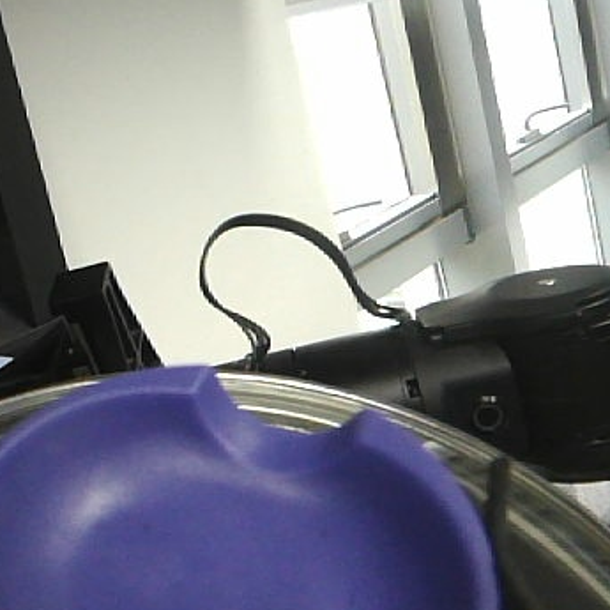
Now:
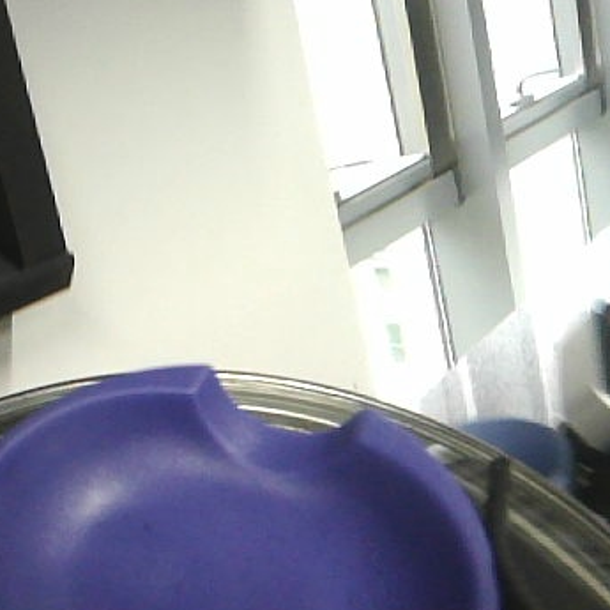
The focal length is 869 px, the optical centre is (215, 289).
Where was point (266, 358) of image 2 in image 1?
hidden
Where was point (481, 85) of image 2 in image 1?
[487, 123]
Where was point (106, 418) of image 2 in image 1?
moved
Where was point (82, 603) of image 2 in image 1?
moved
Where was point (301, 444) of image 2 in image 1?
moved
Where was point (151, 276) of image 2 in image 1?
[161, 326]
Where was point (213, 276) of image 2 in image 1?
[222, 323]
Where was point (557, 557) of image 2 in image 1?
on the gripper
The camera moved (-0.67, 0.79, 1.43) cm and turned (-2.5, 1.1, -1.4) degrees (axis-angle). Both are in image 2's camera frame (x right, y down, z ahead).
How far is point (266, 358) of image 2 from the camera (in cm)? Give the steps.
Match in image 1: hidden, so can't triangulate
Depth by eye: about 77.2 cm
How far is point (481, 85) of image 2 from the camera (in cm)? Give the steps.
Match in image 1: (487, 123)
Lens distortion: small
Corrected for the turn = (487, 123) rotated by (2.5, -1.1, 1.4) degrees = (476, 91)
Shift in y = 91 - 85 = 6 px, too small to triangulate
Depth by eye: about 167.0 cm
